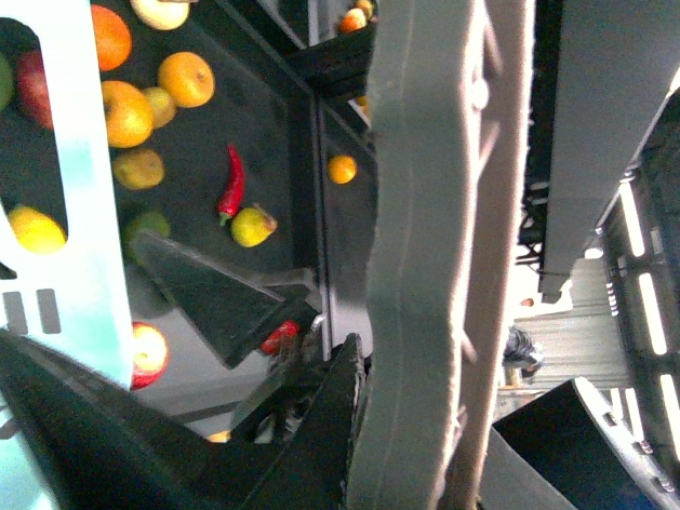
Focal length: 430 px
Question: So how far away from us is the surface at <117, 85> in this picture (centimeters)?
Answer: Looks like 53.0 centimeters.

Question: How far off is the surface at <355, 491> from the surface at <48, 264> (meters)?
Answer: Approximately 0.206 meters.

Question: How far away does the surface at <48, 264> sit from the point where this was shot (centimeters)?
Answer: It's 20.6 centimeters away.

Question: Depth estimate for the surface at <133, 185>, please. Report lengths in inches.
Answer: The surface at <133, 185> sits about 22.6 inches away.

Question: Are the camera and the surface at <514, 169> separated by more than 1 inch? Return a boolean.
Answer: True

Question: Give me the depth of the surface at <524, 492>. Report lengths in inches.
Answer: The depth is 2.4 inches.

